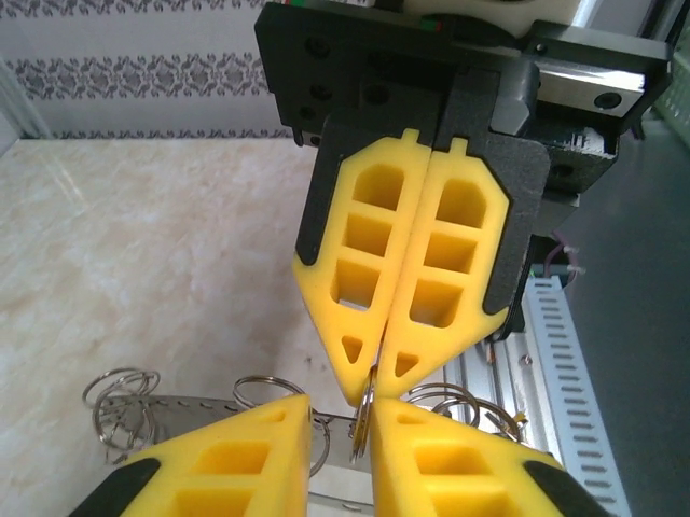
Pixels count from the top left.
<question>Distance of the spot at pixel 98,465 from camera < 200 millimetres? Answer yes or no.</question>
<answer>No.</answer>
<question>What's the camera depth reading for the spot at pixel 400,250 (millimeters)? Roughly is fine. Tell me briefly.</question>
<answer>Looks like 98 millimetres.</answer>
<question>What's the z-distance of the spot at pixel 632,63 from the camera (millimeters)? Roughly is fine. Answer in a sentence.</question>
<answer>I'd say 102 millimetres.</answer>
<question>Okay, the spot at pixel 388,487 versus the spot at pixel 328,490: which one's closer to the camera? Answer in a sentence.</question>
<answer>The spot at pixel 388,487 is nearer.</answer>
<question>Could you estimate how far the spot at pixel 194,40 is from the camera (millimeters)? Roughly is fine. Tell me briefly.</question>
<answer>Looks like 647 millimetres.</answer>
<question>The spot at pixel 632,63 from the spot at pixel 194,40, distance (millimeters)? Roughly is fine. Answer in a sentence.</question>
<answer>My estimate is 684 millimetres.</answer>
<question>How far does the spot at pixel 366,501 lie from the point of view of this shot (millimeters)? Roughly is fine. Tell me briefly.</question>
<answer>Approximately 329 millimetres.</answer>
